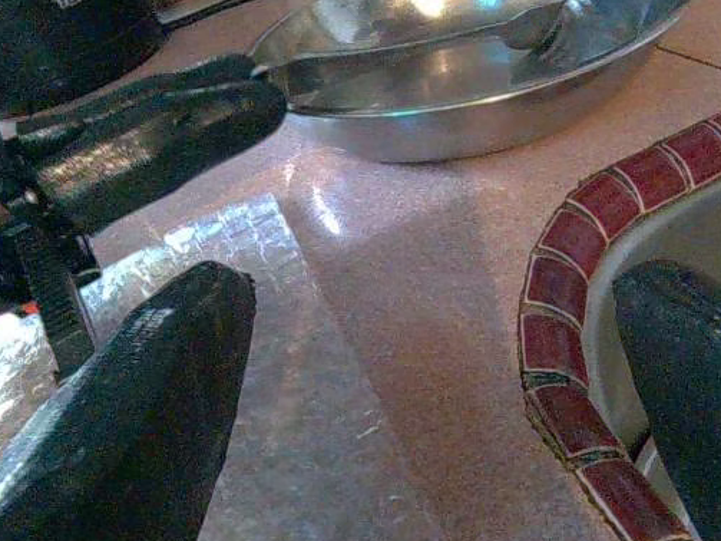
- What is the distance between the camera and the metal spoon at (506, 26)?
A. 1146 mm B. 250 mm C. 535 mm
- B
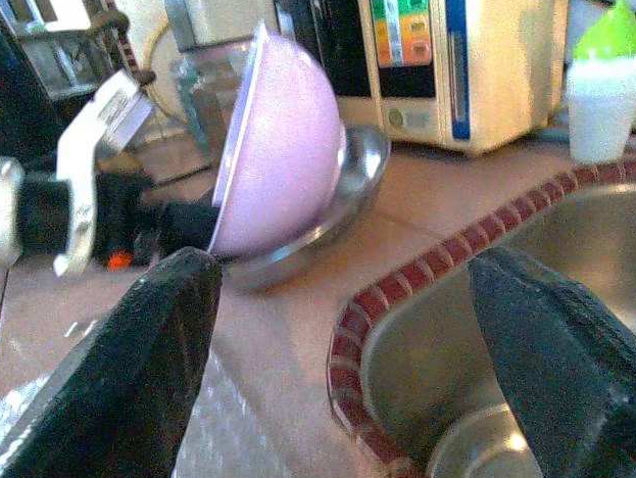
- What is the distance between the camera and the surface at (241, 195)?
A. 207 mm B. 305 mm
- A
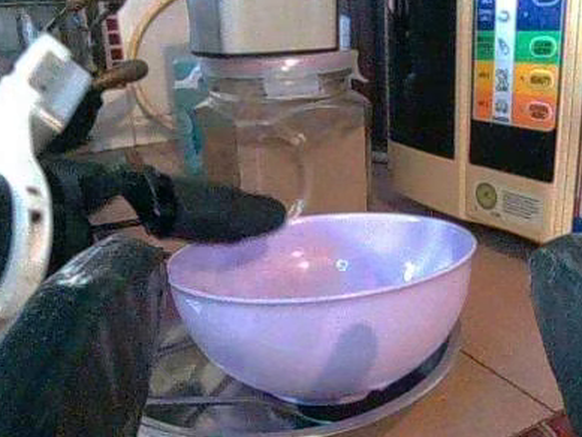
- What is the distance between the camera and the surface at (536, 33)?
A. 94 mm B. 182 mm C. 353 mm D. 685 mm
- C
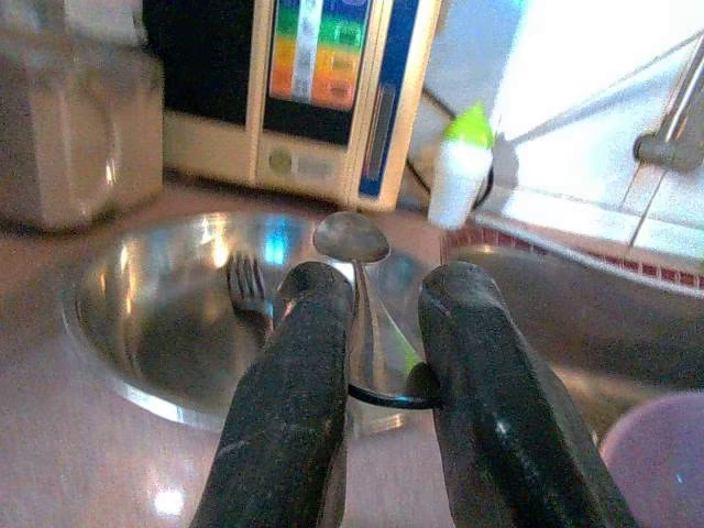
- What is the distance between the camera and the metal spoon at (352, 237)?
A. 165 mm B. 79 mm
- A
